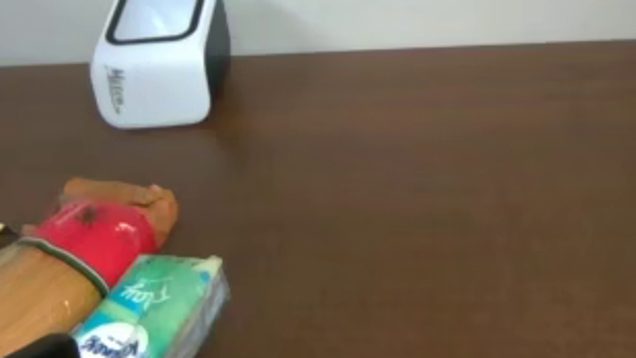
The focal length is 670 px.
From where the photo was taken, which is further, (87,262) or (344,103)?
(344,103)

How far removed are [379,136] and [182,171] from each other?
144 mm

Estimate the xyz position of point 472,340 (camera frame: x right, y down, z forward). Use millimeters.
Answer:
(75, 77, 321)

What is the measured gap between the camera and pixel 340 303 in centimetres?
35.8

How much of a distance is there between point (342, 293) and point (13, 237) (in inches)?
8.63

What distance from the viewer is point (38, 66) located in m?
0.71

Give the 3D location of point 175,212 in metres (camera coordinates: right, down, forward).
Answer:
(-0.082, 0.019, 0.413)

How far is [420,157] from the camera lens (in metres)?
0.46

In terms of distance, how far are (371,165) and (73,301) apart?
203 millimetres

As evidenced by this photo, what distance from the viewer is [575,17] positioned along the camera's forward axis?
0.58 m

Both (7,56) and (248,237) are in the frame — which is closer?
(248,237)

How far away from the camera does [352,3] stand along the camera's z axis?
0.61 metres

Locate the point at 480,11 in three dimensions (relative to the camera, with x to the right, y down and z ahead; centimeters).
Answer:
(15.0, -15.4, 59.1)

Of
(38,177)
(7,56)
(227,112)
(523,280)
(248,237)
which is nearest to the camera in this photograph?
(523,280)

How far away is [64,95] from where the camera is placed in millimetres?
640

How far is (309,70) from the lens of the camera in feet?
2.01

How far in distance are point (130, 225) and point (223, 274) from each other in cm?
6.9

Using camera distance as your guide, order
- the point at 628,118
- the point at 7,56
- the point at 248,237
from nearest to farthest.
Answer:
1. the point at 248,237
2. the point at 628,118
3. the point at 7,56

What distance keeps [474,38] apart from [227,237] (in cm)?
32.0

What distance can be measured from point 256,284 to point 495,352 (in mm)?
136

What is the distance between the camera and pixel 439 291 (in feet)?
1.16

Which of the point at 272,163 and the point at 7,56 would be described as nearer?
the point at 272,163

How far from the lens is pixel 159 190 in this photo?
41.4 centimetres
